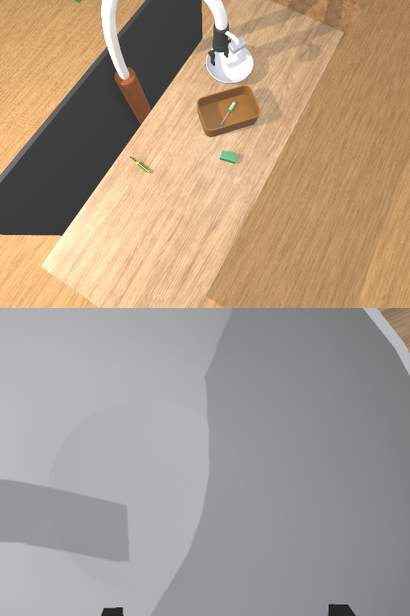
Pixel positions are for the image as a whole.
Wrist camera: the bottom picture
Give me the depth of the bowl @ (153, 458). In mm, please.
198 millimetres
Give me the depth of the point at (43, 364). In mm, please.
183 millimetres
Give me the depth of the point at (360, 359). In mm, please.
158 millimetres
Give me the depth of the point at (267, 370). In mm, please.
182 millimetres
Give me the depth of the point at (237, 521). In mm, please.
203 millimetres
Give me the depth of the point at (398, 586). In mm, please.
168 millimetres
